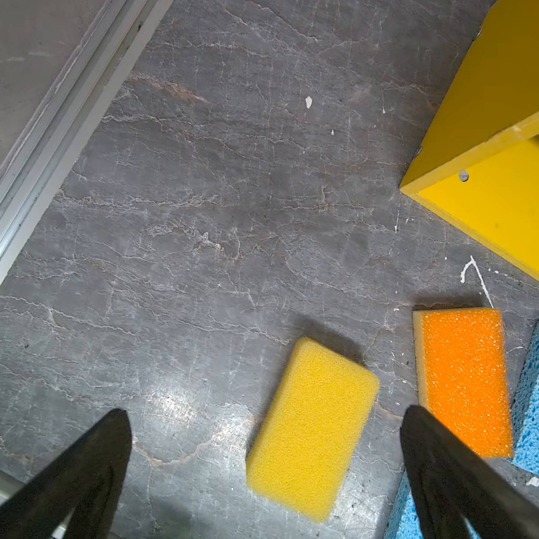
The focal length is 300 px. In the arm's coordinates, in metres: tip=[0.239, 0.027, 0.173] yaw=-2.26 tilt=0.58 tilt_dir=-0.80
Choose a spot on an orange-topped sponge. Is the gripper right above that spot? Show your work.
Orange-topped sponge: at (458, 335)
Spot straight below the gripper: (250, 342)
Gap right in the image: about 0.174 m
Gap up in the image: about 0.006 m
Image right, in the arm's axes = (cos(yaw), sin(yaw)) = (cos(-2.26), sin(-2.26)) = (-0.636, -0.772)
Image up, in the arm's axes = (-sin(yaw), cos(yaw)) = (0.772, -0.636)
Move = gap right * image right + gap up * image up = 0.174 * (-0.636, -0.772) + 0.006 * (0.772, -0.636) = (-0.106, -0.138) m
New position = tip + move = (0.239, 0.027) + (-0.106, -0.138) = (0.133, -0.111) m
Distance to move = sqrt((-0.106)^2 + (-0.138)^2) = 0.174 m
Lined up (within 0.02 m)? 0.174 >= 0.02, so no
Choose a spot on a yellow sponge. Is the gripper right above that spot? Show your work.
Yellow sponge: at (299, 457)
Spot straight below the gripper: (250, 342)
Gap right in the image: about 0.038 m
Gap up in the image: about -0.080 m
Image right, in the arm's axes = (cos(yaw), sin(yaw)) = (cos(-2.26), sin(-2.26)) = (-0.636, -0.772)
Image up, in the arm's axes = (-sin(yaw), cos(yaw)) = (0.772, -0.636)
Move = gap right * image right + gap up * image up = 0.038 * (-0.636, -0.772) + (-0.080) * (0.772, -0.636) = (-0.086, 0.022) m
New position = tip + move = (0.239, 0.027) + (-0.086, 0.022) = (0.153, 0.049) m
Distance to move = sqrt((-0.086)^2 + 0.022^2) = 0.089 m
Lined up (within 0.02 m)? 0.089 >= 0.02, so no
